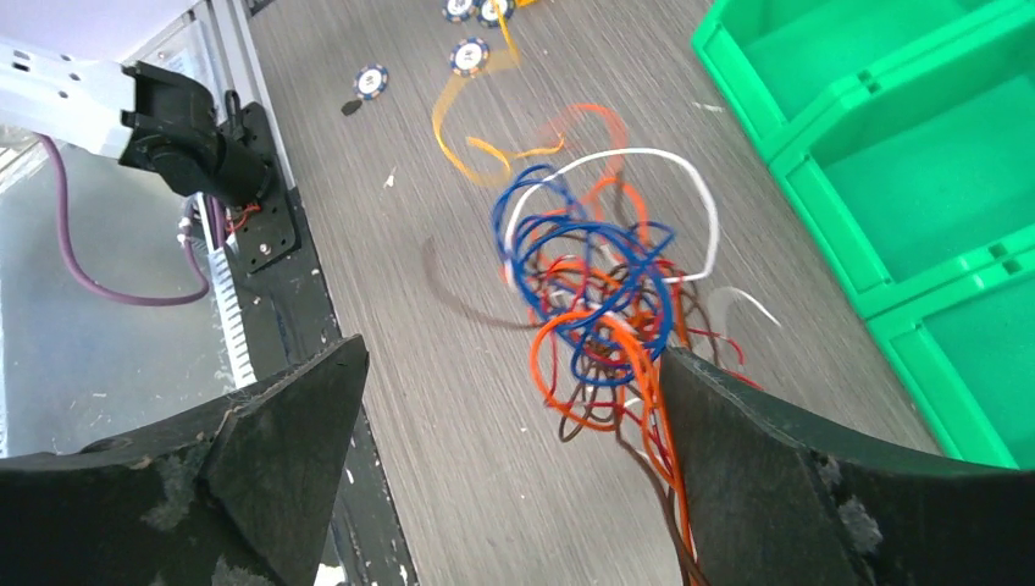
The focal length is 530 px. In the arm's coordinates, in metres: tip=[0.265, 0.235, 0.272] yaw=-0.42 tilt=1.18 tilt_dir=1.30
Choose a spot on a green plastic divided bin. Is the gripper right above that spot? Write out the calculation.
Green plastic divided bin: at (903, 176)
Where the gripper would land: (630, 408)
Offset right in the image ≈ 0.195 m
Offset up in the image ≈ 0.153 m
Image right, in the arm's axes = (cos(yaw), sin(yaw)) = (cos(-0.42), sin(-0.42)) = (0.913, -0.408)
Image up, in the arm's axes = (-sin(yaw), cos(yaw)) = (0.408, 0.913)
Move = offset right × image right + offset up × image up = 0.195 × (0.913, -0.408) + 0.153 × (0.408, 0.913) = (0.240, 0.060) m
Target = tip + move = (0.265, 0.235) + (0.240, 0.060) = (0.505, 0.295) m
Distance to move = √(0.240² + 0.060²) = 0.247 m
Lined up (within 0.02 m)? 0.247 ≥ 0.02, so no
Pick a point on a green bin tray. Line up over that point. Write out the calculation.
Green bin tray: at (953, 338)
Where the gripper would land: (630, 408)
Offset right in the image ≈ 0.205 m
Offset up in the image ≈ 0.040 m
Image right, in the arm's axes = (cos(yaw), sin(yaw)) = (cos(-0.42), sin(-0.42)) = (0.913, -0.408)
Image up, in the arm's axes = (-sin(yaw), cos(yaw)) = (0.408, 0.913)
Move = offset right × image right + offset up × image up = 0.205 × (0.913, -0.408) + 0.040 × (0.408, 0.913) = (0.203, -0.047) m
Target = tip + move = (0.265, 0.235) + (0.203, -0.047) = (0.468, 0.188) m
Distance to move = √(0.203² + (-0.047)²) = 0.208 m
Lined up before the move (within 0.02 m)? 0.208 ≥ 0.02, so no
